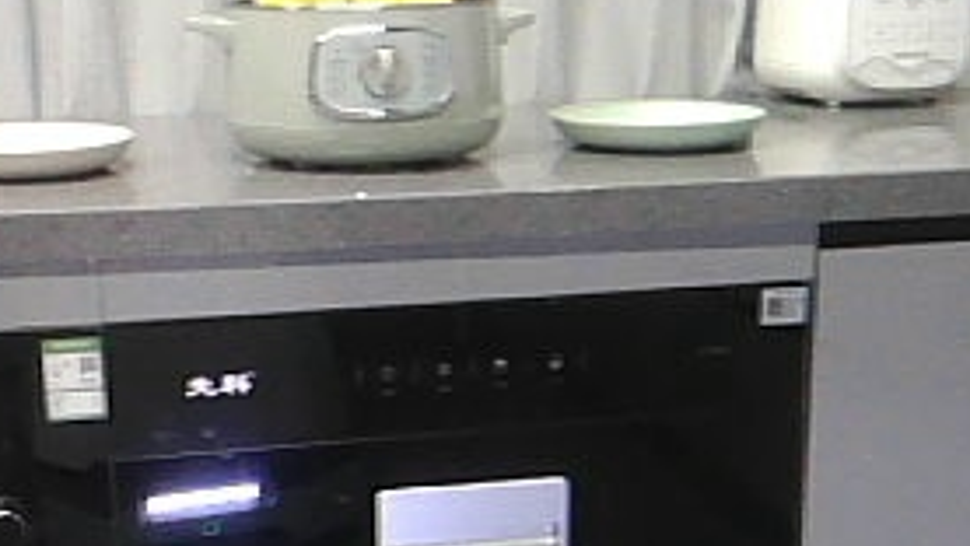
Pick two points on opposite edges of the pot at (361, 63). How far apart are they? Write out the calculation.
Real size ~ 12.8 cm
Opposite edges: (360, 6), (363, 167)
Apparent size = sqrt((363 - 360)**2 + (167 - 6)**2) = 161 px
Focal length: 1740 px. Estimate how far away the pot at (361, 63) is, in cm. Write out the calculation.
Depth = focal length * real size / apparent size = 1740 * 12.8 / 161 = 138.3 cm
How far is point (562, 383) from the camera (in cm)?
141.3
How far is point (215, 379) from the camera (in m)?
1.35
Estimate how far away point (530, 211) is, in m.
1.35
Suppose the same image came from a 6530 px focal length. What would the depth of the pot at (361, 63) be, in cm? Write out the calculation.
Depth = focal length * real size / apparent size = 6530 * 12.8 / 161 = 519.2 cm
